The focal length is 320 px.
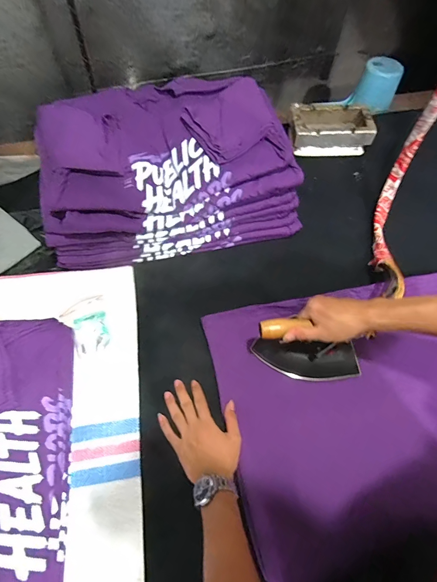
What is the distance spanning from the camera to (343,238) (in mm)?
825

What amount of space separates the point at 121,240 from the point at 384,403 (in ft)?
1.997

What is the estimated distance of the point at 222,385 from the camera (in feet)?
1.966

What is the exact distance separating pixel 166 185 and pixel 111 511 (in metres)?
0.623

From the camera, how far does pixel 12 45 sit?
0.947 meters

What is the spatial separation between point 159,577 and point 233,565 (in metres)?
0.151

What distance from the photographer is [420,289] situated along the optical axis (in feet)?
2.251

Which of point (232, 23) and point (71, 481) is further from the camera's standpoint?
point (232, 23)

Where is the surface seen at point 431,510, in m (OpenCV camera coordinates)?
(0.337, 0.347, 0.500)

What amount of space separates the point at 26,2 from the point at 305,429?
4.231 feet

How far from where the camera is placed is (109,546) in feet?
1.606

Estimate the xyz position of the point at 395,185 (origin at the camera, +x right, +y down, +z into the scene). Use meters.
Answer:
(0.423, -0.251, 0.755)

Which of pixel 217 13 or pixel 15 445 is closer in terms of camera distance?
pixel 15 445

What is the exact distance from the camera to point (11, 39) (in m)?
0.935

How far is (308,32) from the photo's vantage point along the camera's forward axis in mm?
1129

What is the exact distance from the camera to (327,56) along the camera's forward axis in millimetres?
1230

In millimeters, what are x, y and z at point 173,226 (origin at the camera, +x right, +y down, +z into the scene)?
(-99, -140, 691)

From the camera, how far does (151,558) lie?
0.479 metres

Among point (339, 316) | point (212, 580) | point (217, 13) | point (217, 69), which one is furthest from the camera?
point (217, 69)

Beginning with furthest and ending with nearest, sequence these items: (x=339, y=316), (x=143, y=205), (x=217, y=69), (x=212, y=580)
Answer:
(x=217, y=69) → (x=143, y=205) → (x=339, y=316) → (x=212, y=580)

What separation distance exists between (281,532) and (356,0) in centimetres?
163.6

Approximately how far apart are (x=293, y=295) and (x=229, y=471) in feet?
1.287
